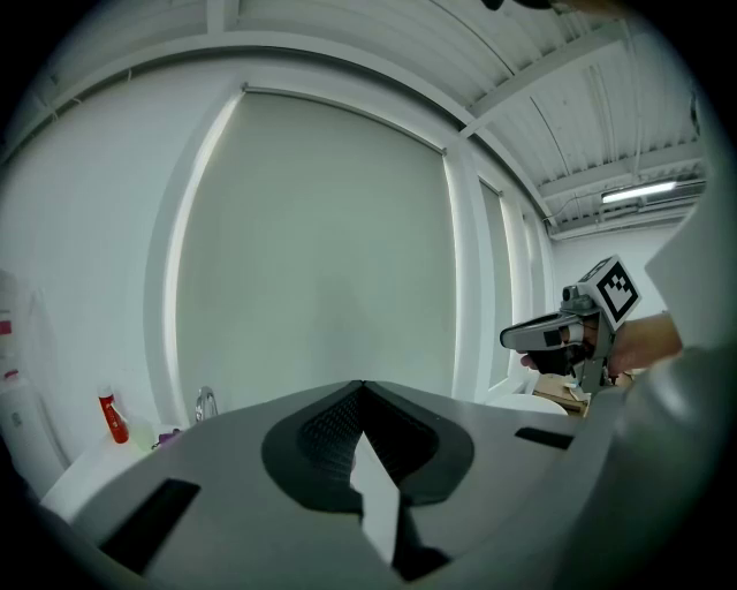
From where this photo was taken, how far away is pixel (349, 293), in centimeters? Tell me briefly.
Pixel (349, 293) is at a depth of 74.9 cm.
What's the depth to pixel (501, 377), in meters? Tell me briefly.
Along the camera's viewing axis, pixel (501, 377) is 1.371 m out.
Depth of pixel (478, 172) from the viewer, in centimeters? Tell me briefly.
Looking through the camera, pixel (478, 172) is about 128.6 cm away.
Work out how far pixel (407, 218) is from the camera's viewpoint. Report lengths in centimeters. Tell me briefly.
The estimated depth of pixel (407, 218) from the camera is 91.2 cm.
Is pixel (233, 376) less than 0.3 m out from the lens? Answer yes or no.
no
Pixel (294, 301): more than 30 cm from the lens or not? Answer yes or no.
yes
